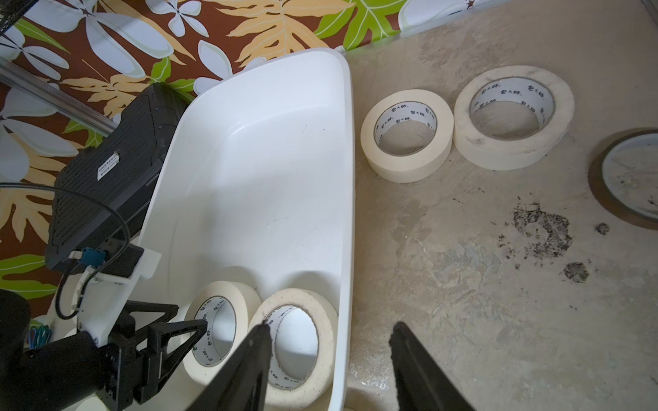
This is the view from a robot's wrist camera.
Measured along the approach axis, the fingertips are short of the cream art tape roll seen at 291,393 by 2.9 inches.
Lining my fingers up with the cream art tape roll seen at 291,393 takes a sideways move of 1.5 inches left.
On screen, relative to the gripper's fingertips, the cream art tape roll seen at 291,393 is lower.
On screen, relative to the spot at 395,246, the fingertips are lower.
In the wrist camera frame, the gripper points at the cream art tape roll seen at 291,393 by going down.
